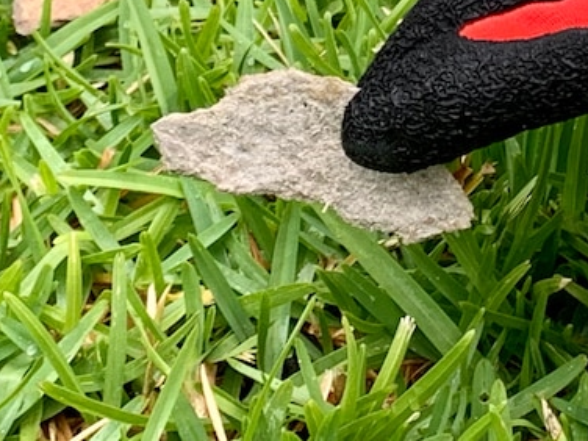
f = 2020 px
Please, the length of the grey cement sheet piece at (304,155)?
[A] 9 cm
[B] 6 cm
Answer: B
What's the range from the camera to the grey cement sheet piece at (304,155)?
[A] 371 cm
[B] 80 cm
[C] 173 cm
[D] 37 cm
Answer: D
